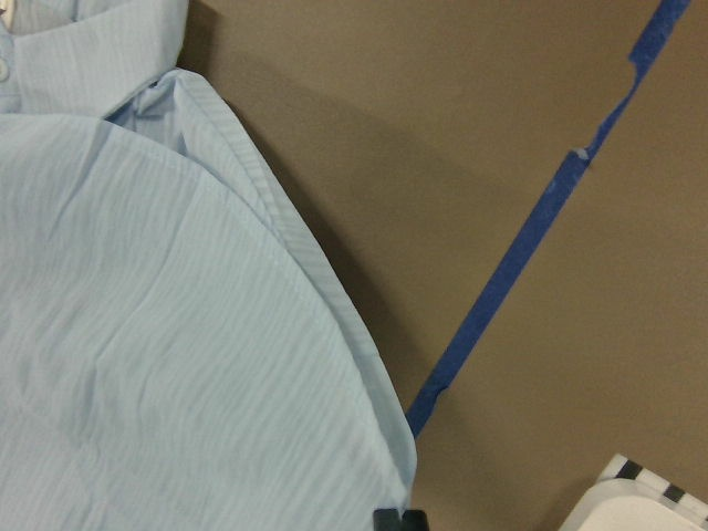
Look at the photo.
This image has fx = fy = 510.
Which is nearest the camera out of the spot at (676,72) and the spot at (138,279)? Answer in a sentence.
In this photo, of the spot at (676,72) and the spot at (138,279), the one closer to the camera is the spot at (676,72).
Camera distance of the spot at (591,418)? Answer in a sentence.
In camera coordinates, the spot at (591,418) has a depth of 22.3 centimeters.
I need to know: is the spot at (693,347) over 10 centimeters from the camera?
yes
Is the spot at (128,261) less than 10 centimeters from the camera?
no
Find the distance between the spot at (128,261) and the spot at (478,319). Answer in a sentence.
The Euclidean distance from the spot at (128,261) to the spot at (478,319) measures 16.7 centimeters.
Estimate depth: the spot at (478,319). Answer in a sentence.
Measured from the camera, the spot at (478,319) is 22.9 centimeters away.
Measure the spot at (591,418) to the spot at (138,279), straight line. Answer in a sentence.
The Euclidean distance from the spot at (591,418) to the spot at (138,279) measures 21.6 centimeters.
